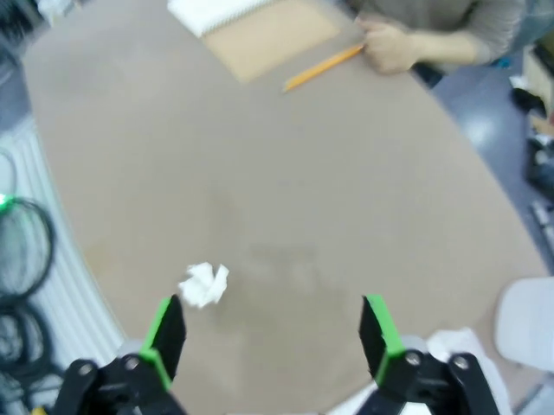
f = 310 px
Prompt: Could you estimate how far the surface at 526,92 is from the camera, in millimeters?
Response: ~1452 mm

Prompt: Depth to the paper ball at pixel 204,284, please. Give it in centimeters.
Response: ~36.4 cm

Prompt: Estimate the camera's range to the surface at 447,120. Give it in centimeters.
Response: ~44.6 cm

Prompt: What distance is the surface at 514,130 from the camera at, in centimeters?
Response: ~146.8 cm

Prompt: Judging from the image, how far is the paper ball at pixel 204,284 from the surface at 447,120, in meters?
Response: ~0.441 m

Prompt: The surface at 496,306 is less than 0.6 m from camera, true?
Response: yes

